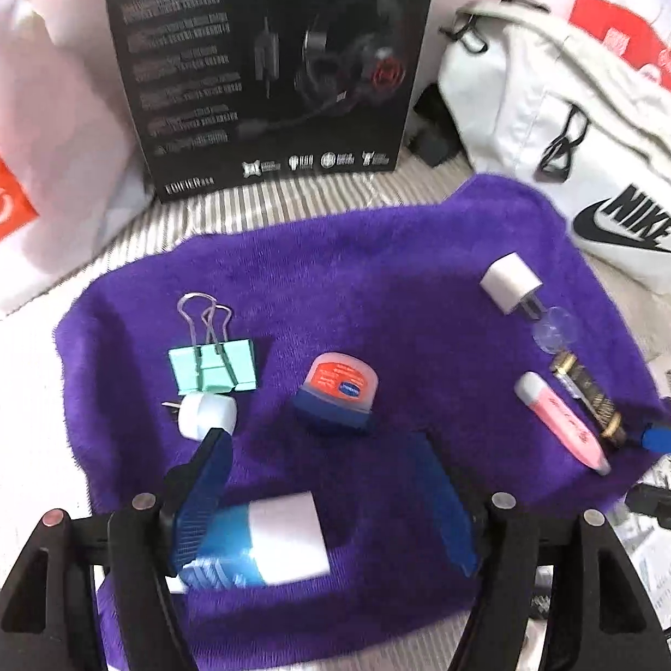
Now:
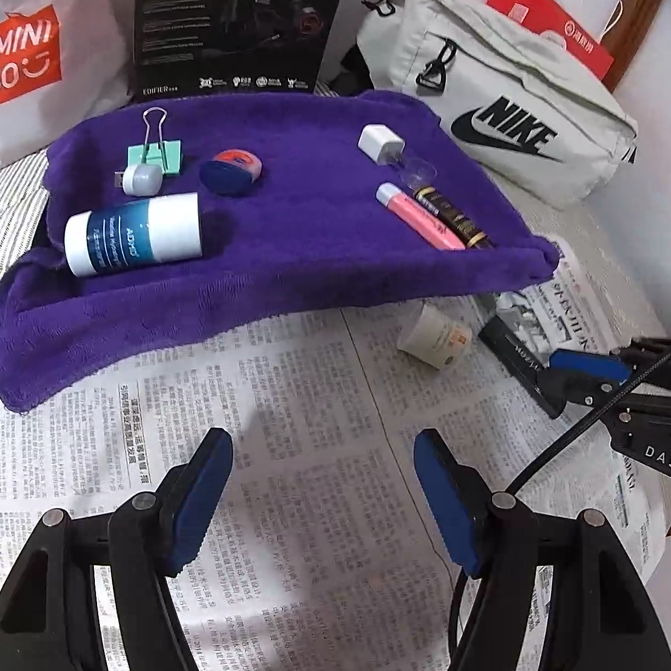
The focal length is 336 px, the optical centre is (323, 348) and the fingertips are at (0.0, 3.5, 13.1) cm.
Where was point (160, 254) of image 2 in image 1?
[277, 584]
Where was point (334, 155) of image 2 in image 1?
[456, 313]
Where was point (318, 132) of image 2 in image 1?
[428, 266]
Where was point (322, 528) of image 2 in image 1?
out of view
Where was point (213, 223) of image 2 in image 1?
[327, 495]
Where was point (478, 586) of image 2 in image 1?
out of view
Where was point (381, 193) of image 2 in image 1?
[523, 391]
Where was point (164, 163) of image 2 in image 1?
[230, 375]
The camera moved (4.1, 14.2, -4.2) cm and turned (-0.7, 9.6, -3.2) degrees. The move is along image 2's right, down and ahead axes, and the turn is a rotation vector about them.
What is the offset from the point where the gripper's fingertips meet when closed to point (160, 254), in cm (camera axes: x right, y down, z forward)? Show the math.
Same point in image 1: (277, 584)
Lens distortion: too large to triangulate
Depth ≈ 15.3 cm
Right of the camera ≈ -8.4 cm
Down from the camera ≈ -4.8 cm
Offset = (right, down, depth) − fingertips = (-8.4, -4.8, 15.3) − (0.0, 3.5, 13.1) = (-8.4, -8.3, 2.2) cm
If I closed now, would that point be between the fingertips? no
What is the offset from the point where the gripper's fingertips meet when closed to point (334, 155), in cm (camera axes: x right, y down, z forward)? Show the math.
Same point in image 1: (456, 313)
Lens distortion: too large to triangulate
Depth ≈ 25.0 cm
Right of the camera ≈ 0.9 cm
Down from the camera ≈ -16.3 cm
Offset = (right, down, depth) − fingertips = (0.9, -16.3, 25.0) − (0.0, 3.5, 13.1) = (0.9, -19.8, 11.9) cm
If I closed now, would that point be between the fingertips? no
